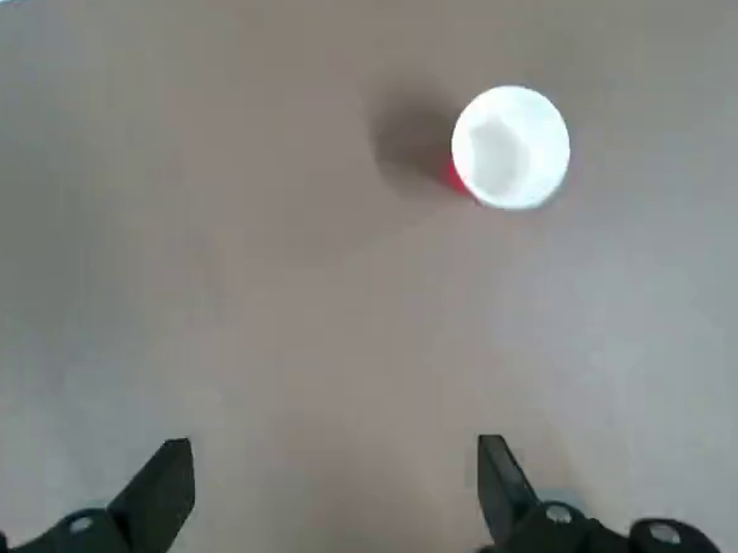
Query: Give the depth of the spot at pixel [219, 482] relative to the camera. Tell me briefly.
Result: About 40.8 centimeters.
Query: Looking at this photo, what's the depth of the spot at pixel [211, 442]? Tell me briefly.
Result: Its depth is about 40.5 centimeters.
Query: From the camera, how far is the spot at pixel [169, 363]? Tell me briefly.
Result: Estimated at 40.0 centimeters.
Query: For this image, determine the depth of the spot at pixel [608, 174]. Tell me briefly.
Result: Roughly 39.3 centimeters from the viewpoint.
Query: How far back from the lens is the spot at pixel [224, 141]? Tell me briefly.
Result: It's about 38.6 centimeters away.
